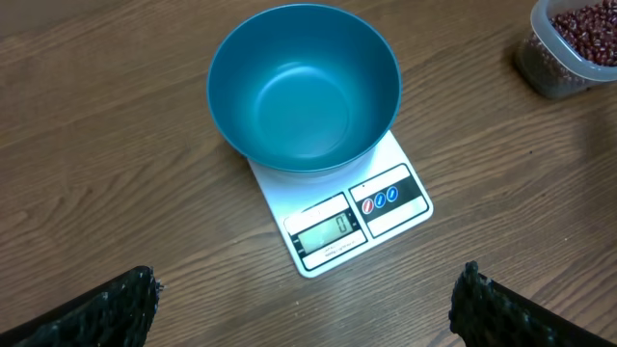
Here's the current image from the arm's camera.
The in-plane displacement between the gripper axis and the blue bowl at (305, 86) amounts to five millimetres left and eight millimetres up.
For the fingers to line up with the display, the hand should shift twenty-four millimetres right.
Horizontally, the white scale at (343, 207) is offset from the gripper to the right.
